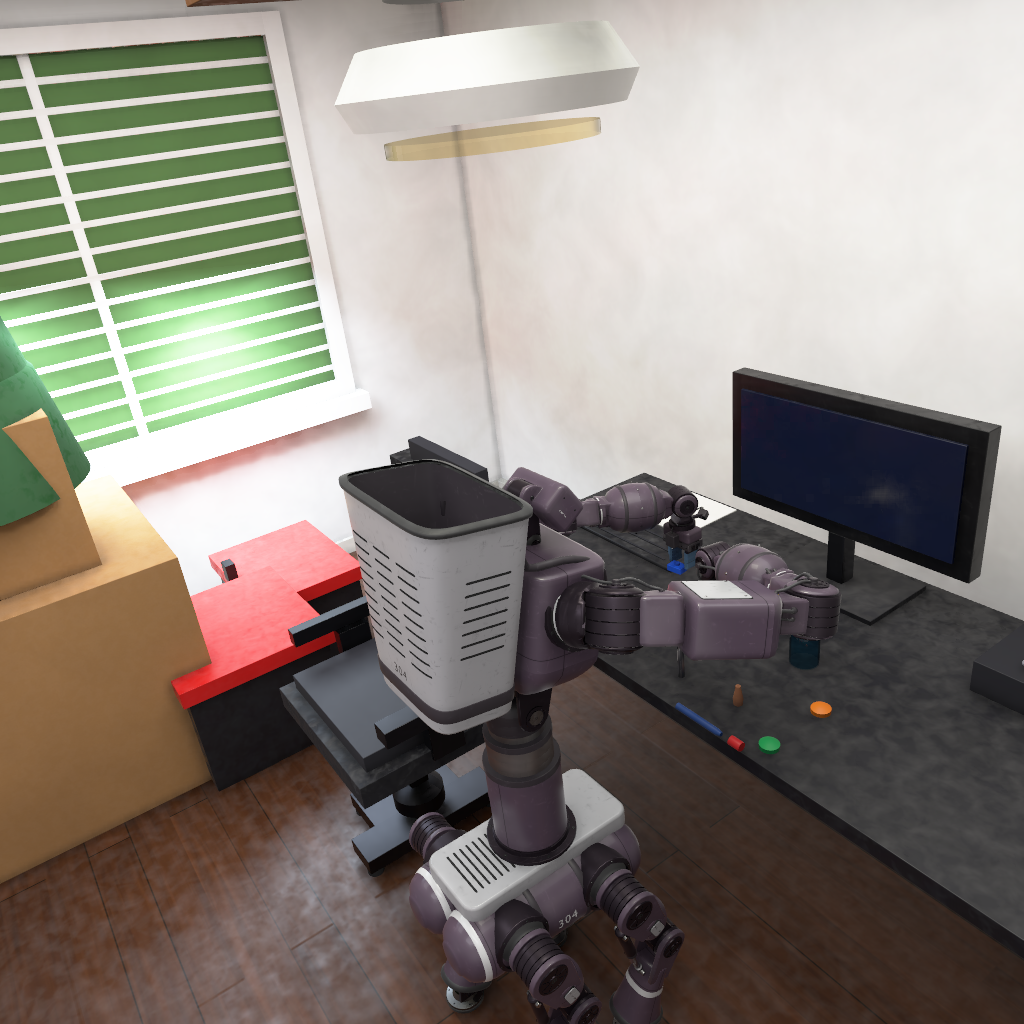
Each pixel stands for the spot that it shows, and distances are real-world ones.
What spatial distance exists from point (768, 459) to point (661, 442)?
4.220 ft

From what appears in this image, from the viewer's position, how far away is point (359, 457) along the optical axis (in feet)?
14.293

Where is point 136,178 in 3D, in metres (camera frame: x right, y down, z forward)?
(-1.473, -1.308, 3.404)

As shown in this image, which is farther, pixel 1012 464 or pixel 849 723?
pixel 1012 464

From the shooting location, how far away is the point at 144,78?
3.316 metres

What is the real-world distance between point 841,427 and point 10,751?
8.382ft

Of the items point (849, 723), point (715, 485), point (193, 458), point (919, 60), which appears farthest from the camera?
point (193, 458)

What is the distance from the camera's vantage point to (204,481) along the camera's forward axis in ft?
12.923

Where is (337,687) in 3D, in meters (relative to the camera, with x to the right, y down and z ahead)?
(-0.505, 0.508, 2.511)

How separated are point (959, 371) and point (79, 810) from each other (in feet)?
9.915

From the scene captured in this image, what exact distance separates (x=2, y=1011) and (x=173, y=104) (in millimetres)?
3125

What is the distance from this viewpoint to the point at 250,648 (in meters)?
2.968

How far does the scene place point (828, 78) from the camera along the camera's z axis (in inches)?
98.60

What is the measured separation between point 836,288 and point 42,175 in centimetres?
285.7

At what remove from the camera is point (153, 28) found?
10.689ft

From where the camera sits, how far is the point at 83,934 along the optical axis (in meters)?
2.519

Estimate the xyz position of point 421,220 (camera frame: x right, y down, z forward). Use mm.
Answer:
(-434, -1397, 4158)

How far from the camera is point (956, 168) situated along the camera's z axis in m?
2.296

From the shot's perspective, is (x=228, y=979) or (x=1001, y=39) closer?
(x=1001, y=39)

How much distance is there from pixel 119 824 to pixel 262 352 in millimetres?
2035

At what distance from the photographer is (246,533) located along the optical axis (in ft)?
13.559

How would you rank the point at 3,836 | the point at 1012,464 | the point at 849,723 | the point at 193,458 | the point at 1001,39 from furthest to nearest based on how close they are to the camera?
the point at 193,458
the point at 3,836
the point at 1012,464
the point at 1001,39
the point at 849,723

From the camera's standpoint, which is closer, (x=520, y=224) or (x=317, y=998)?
(x=317, y=998)
